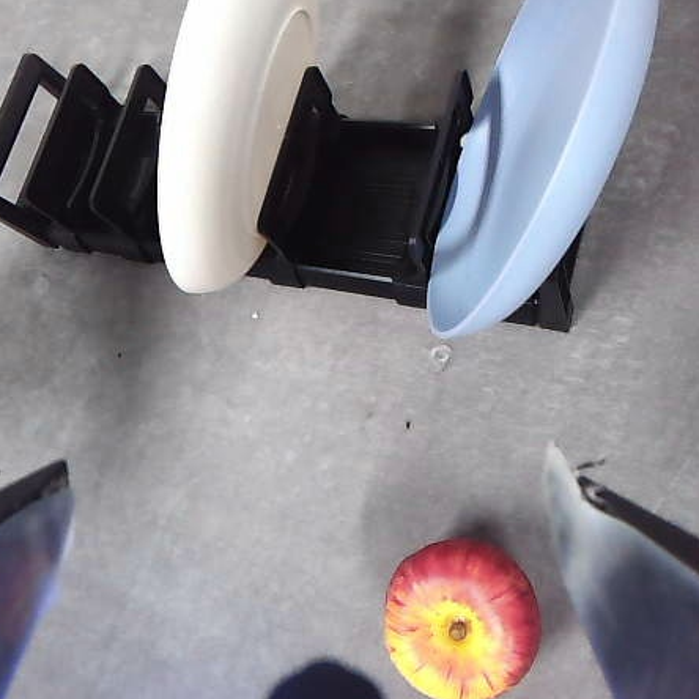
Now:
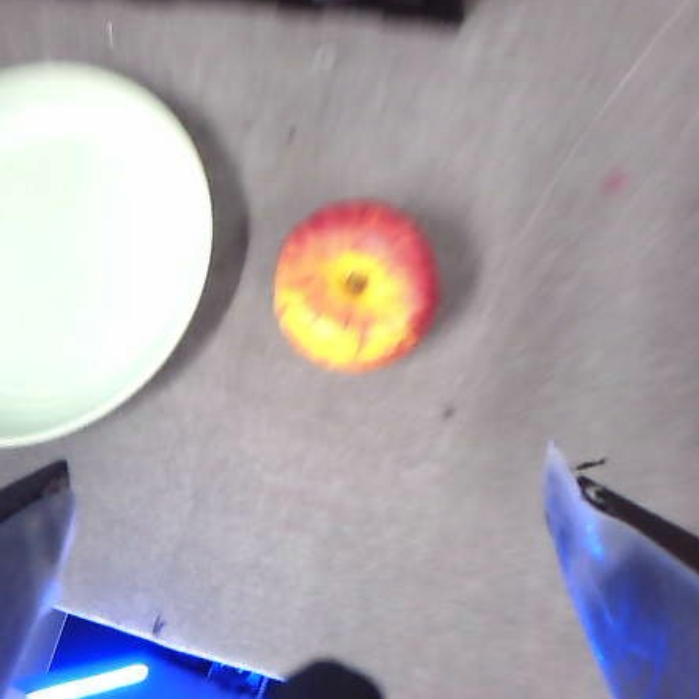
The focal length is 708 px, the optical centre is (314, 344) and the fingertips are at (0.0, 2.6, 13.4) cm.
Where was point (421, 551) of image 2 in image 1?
out of view
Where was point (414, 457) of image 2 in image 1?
out of view
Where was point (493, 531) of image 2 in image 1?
out of view
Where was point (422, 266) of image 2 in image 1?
[522, 623]
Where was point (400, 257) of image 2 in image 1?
[502, 614]
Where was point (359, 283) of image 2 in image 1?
[462, 627]
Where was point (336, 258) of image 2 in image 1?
[439, 606]
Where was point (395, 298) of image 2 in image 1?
[496, 654]
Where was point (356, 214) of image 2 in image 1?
[459, 563]
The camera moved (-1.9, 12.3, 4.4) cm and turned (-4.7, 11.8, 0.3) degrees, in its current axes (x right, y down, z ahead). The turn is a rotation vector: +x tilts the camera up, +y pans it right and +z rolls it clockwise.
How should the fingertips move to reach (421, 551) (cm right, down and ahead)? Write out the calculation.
Same point in image 1: out of view, so can't triangulate
Depth by eye ≈ 31.0 cm
Right of the camera = (x − centre x) × depth / focal length = (421 − 314) × 31.0 / 708 = 4.7 cm
Down from the camera = (y − centre y) × depth / focal length = (551 − 344) × 31.0 / 708 = 9.1 cm
Offset = (right, down, depth) − fingertips = (4.7, 9.1, 31.0) − (0.0, 2.6, 13.4) = (4.7, 6.5, 17.6) cm
Between the fingers? no
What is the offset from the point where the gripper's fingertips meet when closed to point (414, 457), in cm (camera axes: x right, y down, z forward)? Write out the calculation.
Same point in image 1: out of view, so can't triangulate
Depth by eye ≈ 32.0 cm
Right of the camera = (x − centre x) × depth / focal length = (414 − 314) × 32.0 / 708 = 4.5 cm
Down from the camera = (y − centre y) × depth / focal length = (457 − 344) × 32.0 / 708 = 5.1 cm
Offset = (right, down, depth) − fingertips = (4.5, 5.1, 32.0) − (0.0, 2.6, 13.4) = (4.5, 2.5, 18.6) cm
Between the fingers? no
